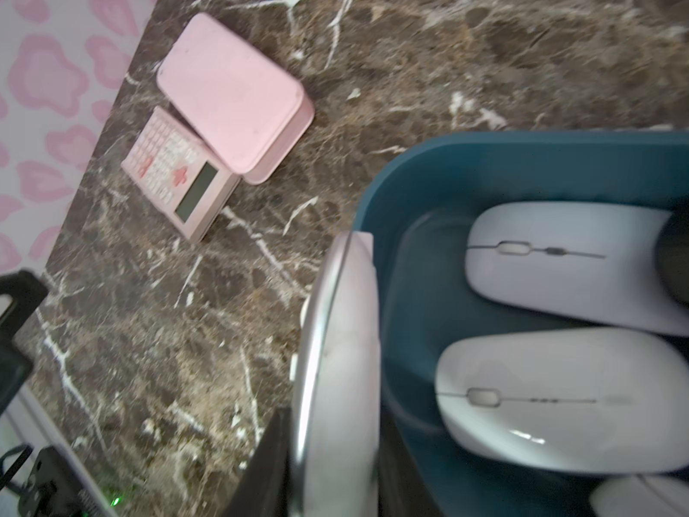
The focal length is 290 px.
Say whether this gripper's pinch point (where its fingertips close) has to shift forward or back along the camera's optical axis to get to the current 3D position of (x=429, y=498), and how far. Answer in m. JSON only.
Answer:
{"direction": "back", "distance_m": 0.034}

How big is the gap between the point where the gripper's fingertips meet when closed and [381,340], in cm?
11.2

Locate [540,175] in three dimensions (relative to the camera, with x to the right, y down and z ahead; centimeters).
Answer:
(10.0, -4.0, 15.6)

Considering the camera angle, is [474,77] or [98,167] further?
[98,167]

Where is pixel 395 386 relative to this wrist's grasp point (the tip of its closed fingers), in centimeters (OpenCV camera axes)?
(3.9, 2.7, 9.8)

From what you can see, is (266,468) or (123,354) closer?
(266,468)

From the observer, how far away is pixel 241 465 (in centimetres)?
22.2

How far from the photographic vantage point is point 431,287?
199mm

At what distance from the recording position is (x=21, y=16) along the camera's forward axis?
1.067 ft

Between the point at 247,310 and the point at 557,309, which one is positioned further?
the point at 247,310

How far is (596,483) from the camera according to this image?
0.485 feet

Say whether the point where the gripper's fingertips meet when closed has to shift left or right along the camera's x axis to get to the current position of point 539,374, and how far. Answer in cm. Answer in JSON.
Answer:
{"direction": "right", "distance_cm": 9.9}

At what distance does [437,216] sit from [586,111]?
106 millimetres

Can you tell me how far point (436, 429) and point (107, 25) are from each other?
61.5 centimetres

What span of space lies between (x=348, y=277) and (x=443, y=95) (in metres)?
0.20

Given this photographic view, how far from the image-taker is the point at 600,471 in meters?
0.13

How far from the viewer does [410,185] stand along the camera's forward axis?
17.3 centimetres

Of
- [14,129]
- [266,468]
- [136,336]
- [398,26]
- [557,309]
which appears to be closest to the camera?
[266,468]

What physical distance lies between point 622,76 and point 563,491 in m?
0.23

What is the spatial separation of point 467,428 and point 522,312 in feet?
0.23

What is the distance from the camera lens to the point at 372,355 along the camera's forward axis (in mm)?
76

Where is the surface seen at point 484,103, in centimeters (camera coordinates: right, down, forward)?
(9.9, -10.3, 21.4)

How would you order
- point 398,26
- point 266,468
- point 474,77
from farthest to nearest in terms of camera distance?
point 398,26, point 474,77, point 266,468

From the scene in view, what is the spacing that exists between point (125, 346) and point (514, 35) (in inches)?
16.95

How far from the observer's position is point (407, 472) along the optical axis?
0.07 metres

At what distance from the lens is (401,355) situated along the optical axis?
0.644 ft

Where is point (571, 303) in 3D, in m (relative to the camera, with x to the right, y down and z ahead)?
(0.114, 0.021, 0.155)
